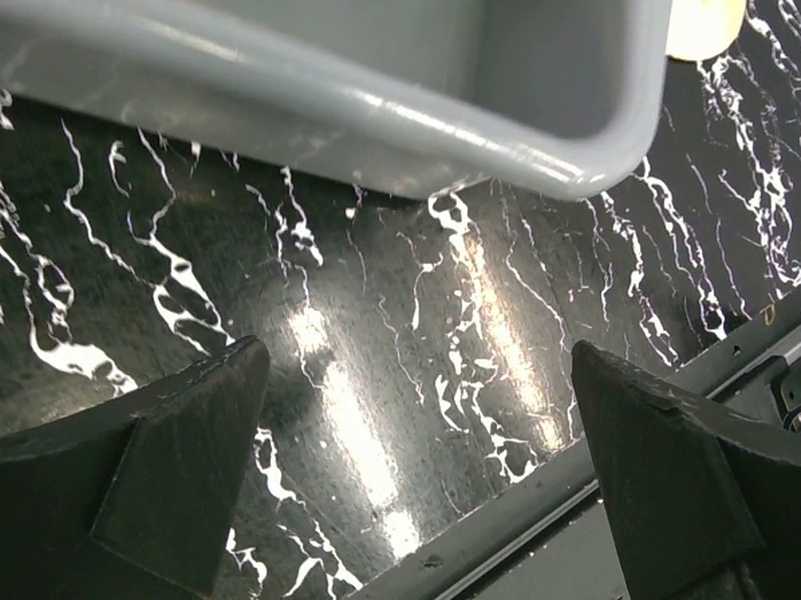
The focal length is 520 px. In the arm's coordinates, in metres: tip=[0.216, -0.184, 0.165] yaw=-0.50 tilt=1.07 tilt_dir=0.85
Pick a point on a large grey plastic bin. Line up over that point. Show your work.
Large grey plastic bin: pixel (139, 51)
Where the gripper would land: (316, 358)
Offset right in the image ≈ -0.081 m
Offset up in the image ≈ 0.081 m
Image right, in the arm's axes = (cos(yaw), sin(yaw)) = (cos(-0.50), sin(-0.50)) = (0.878, -0.479)
Image up, in the arm's axes = (-sin(yaw), cos(yaw)) = (0.479, 0.878)
Move = offset right × image right + offset up × image up = -0.081 × (0.878, -0.479) + 0.081 × (0.479, 0.878) = (-0.032, 0.110) m
New position = tip + move = (0.216, -0.184) + (-0.032, 0.110) = (0.184, -0.074) m
Length of the move = √((-0.032)² + 0.110²) = 0.115 m
Lined up before the move (within 0.02 m)? 0.115 ≥ 0.02, so no
